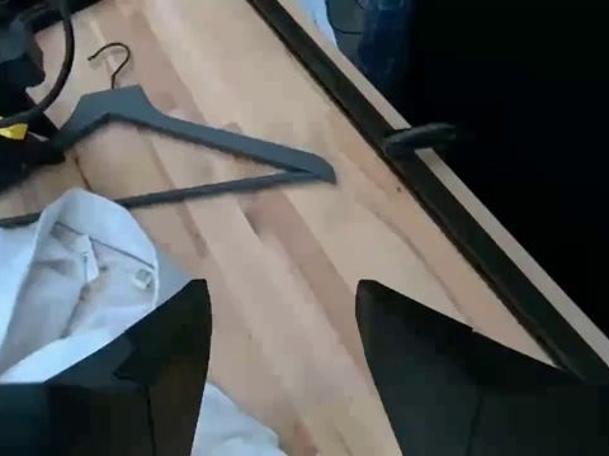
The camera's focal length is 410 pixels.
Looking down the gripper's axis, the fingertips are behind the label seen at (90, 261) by 9 in.
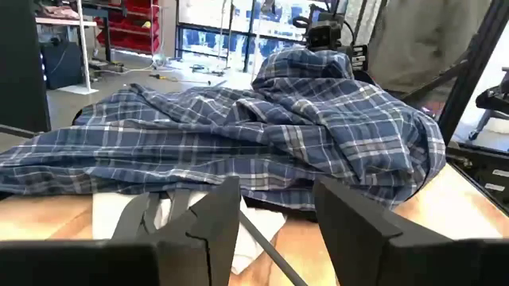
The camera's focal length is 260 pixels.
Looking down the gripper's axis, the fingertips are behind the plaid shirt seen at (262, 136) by 11 in.
